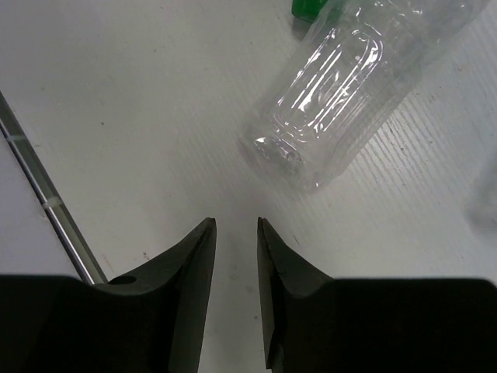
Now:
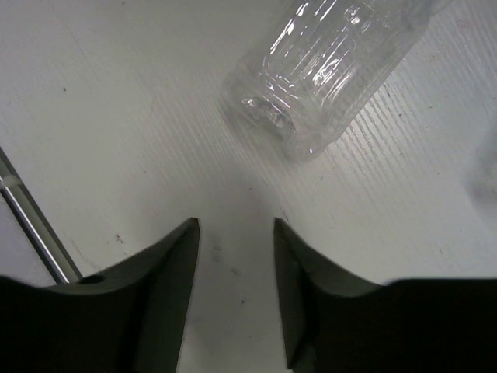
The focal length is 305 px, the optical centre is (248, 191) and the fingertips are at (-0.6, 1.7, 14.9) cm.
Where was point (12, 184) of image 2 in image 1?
[55, 205]
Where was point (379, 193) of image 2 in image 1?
[383, 220]
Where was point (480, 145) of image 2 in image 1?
[479, 178]
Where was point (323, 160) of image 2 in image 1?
[331, 189]
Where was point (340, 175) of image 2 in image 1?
[347, 203]
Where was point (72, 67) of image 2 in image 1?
[109, 106]
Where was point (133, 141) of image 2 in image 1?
[159, 168]
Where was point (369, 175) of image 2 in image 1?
[373, 203]
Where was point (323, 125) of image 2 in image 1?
[326, 164]
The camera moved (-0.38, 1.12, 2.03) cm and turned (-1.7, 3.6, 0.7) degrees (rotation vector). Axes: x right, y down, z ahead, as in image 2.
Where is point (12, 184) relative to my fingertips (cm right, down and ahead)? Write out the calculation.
In image 1: (55, 205)
Lens distortion: small
Without the rotation = (55, 205) rotated by (1.7, -3.6, -0.7) degrees = (27, 199)
Disparity in x = 27 - 12 = 15 px
Pixels from centre = 27 - 248 = -221 px
Depth = (focal length × move right - pixels from centre × move ahead) / disparity = (305 × (-0.38) - (-221) × 2.03) / 15 = (-115.9 - (-448.63)) / 15 = 332.73 / 15 = 22.2 cm
Right of the camera ≈ -17.4 cm
Down from the camera ≈ -0.5 cm
Offset = (right, down, depth) - fingertips = (-17.4, -0.5, 22.2) - (-0.6, 1.7, 14.9) = (-16.8, -2.2, 7.3) cm
Between the fingers? no
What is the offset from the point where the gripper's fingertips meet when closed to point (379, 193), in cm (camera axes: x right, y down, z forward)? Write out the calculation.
In image 1: (383, 220)
Lens distortion: small
Without the rotation = (383, 220) rotated by (1.7, -3.6, -0.7) degrees = (361, 209)
Disparity in x = 361 - 379 = -18 px
Pixels from centre = 361 - 248 = 113 px
Depth = (focal length × move right - pixels from centre × move ahead) / disparity = (305 × (-0.38) - 113 × 2.03) / (-18) = (-115.9 - 229.39) / (-18) = -345.29 / (-18) = 19.2 cm
Right of the camera = (x - centre x) × depth / focal length = (379 - 248) × 19.2 / 305 = 8.2 cm
Down from the camera = (y - centre y) × depth / focal length = (193 - 191) × 19.2 / 305 = 0.1 cm
Offset = (right, down, depth) - fingertips = (8.2, 0.1, 19.2) - (-0.6, 1.7, 14.9) = (8.8, -1.6, 4.3) cm
Between the fingers? no
